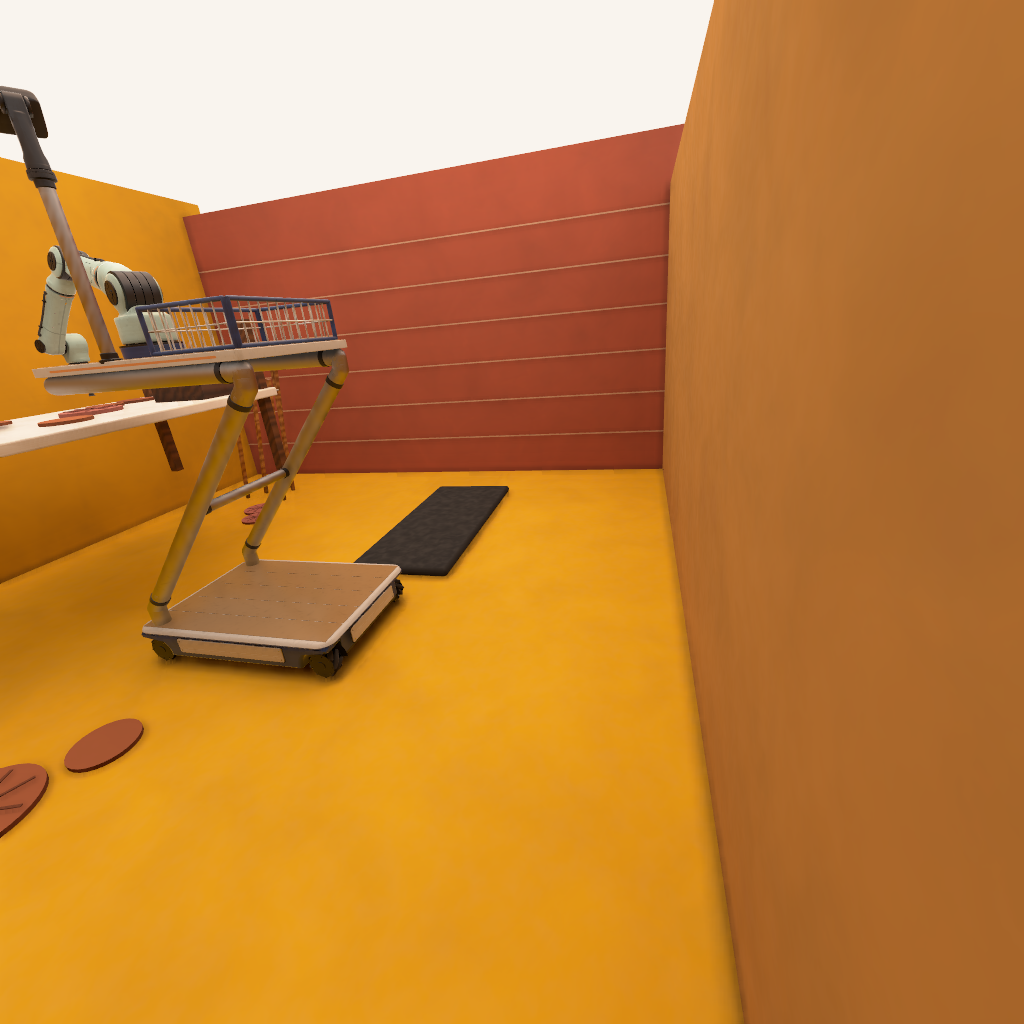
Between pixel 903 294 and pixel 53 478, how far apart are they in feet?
11.630

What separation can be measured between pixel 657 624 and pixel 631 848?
0.760 meters

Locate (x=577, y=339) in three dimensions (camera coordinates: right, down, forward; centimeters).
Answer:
(40.7, -107.3, 297.9)

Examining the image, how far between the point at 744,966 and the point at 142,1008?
0.945 metres

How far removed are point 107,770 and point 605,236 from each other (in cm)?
312.1

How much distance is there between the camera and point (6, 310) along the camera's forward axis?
238.2 cm

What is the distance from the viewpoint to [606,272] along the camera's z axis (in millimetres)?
2803

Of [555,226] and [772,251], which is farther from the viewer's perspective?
[555,226]

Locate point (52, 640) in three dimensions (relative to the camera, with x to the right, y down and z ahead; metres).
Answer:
(-1.758, 0.492, 1.832)

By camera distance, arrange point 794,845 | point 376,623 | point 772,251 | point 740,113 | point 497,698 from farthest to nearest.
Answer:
point 376,623
point 497,698
point 740,113
point 772,251
point 794,845

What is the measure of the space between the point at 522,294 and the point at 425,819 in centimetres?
279.3

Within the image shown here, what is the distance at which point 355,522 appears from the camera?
2.726 meters

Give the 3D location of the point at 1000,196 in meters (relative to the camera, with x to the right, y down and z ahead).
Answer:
(0.218, -0.141, 0.214)

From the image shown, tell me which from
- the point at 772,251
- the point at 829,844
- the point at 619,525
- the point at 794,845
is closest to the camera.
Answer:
the point at 829,844

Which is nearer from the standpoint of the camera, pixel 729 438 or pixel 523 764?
pixel 729 438

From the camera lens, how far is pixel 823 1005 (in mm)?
405

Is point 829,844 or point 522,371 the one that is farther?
point 522,371

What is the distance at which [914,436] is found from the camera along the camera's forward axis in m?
0.279

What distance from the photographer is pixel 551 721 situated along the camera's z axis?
1.247m

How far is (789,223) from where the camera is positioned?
0.516m

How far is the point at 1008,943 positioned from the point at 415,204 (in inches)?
137.41

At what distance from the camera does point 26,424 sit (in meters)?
1.786

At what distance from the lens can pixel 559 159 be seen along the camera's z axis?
8.697 ft
